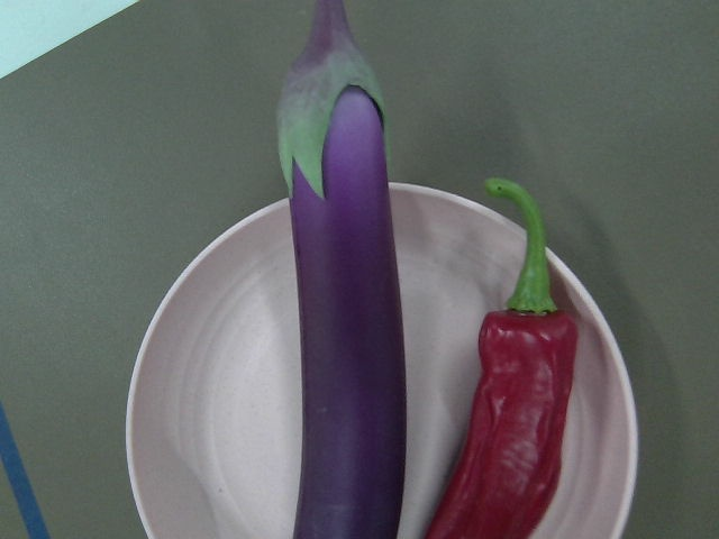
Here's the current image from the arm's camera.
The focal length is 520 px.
Q1. How long would a straight line from the surface at (x=234, y=309) to the surface at (x=531, y=405) be?
1: 12.7 cm 2: 25.6 cm
A1. 1: 12.7 cm

Q2. Distance of the surface at (x=485, y=436) from the lens?
1: 20.2 cm 2: 10.9 cm 3: 5.8 cm
A2. 1: 20.2 cm

Q3. Distance from the surface at (x=485, y=436) to the surface at (x=82, y=493)?
1: 18.8 cm 2: 9.5 cm
A3. 1: 18.8 cm

Q4. I'd like the distance from the camera to the surface at (x=82, y=493).
1: 49.0 cm 2: 24.4 cm
A4. 2: 24.4 cm

Q5. What's the range from the camera to the surface at (x=234, y=309)?
1: 106.3 cm 2: 22.4 cm 3: 48.7 cm
A5. 2: 22.4 cm

Q6. Find the difference in distance from the camera, the surface at (x=140, y=256) versus the surface at (x=711, y=160).
1: 2.0 cm 2: 3.7 cm 3: 6.8 cm
A6. 2: 3.7 cm

Q7. Say the depth of the surface at (x=531, y=405).
1: 39.6 cm 2: 9.8 cm 3: 19.8 cm
A7. 3: 19.8 cm

